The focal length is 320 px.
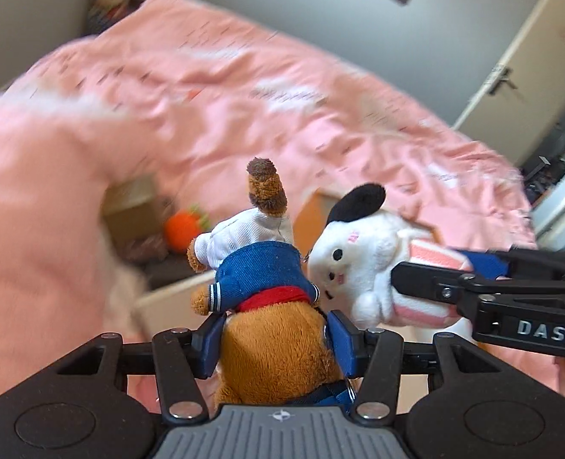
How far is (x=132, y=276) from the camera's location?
31.6cm

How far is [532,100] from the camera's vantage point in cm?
163.9

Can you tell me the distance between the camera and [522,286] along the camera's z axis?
11.4 cm

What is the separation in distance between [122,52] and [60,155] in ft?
1.519

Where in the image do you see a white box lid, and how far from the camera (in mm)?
(177, 302), 279 mm

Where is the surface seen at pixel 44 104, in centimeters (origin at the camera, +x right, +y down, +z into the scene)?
(-29.6, -16.0, 29.5)

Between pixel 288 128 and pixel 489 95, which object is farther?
pixel 489 95

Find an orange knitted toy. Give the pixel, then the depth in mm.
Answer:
(183, 231), 317 mm

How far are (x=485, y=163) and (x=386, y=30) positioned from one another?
1088 millimetres

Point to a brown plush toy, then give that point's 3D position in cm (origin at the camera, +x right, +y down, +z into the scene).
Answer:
(271, 340), at (-0.5, 4.5, 12.5)

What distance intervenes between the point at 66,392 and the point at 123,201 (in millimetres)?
265

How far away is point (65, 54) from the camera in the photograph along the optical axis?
0.434 m

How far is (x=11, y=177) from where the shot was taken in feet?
0.606

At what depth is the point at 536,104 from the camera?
1.652 meters

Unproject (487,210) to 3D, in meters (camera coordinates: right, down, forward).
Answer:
(0.647, -0.066, 0.858)

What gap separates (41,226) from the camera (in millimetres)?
194

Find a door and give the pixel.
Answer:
(536, 62)

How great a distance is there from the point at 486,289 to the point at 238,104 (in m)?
0.584

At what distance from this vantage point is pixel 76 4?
46.83 inches

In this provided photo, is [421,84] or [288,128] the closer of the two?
[288,128]

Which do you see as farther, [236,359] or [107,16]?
[107,16]
